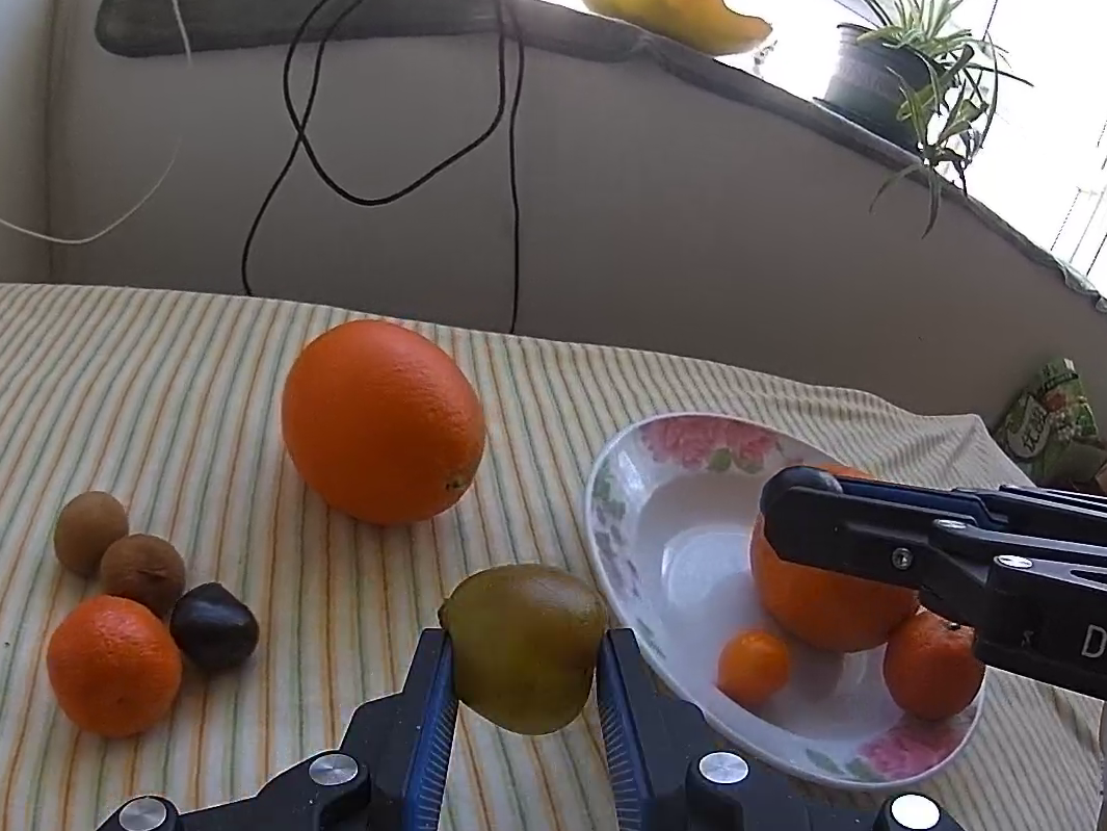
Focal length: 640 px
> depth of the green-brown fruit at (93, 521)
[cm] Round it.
Depth: 16 cm.
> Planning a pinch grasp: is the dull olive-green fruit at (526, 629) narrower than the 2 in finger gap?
Yes
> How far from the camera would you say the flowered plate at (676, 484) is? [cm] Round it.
It's 25 cm away.
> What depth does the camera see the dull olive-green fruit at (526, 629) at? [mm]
102 mm from the camera.
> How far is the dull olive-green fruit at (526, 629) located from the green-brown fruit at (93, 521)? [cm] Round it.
Straight line: 15 cm.
